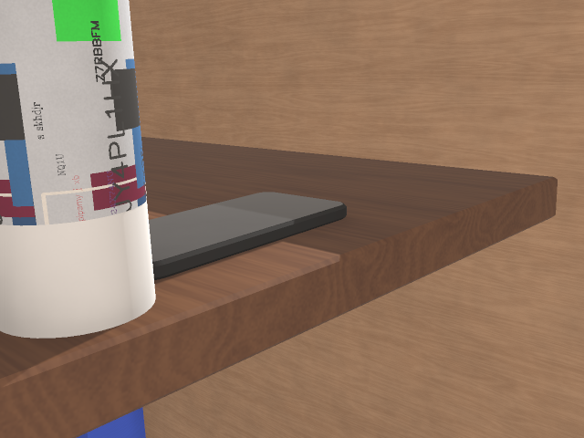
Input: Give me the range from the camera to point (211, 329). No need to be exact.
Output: 0.26m.
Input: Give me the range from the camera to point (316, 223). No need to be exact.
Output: 0.36m.
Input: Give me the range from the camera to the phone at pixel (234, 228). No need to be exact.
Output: 0.33m.
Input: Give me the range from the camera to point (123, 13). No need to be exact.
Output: 0.23m.
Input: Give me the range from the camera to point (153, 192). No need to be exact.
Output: 0.47m.
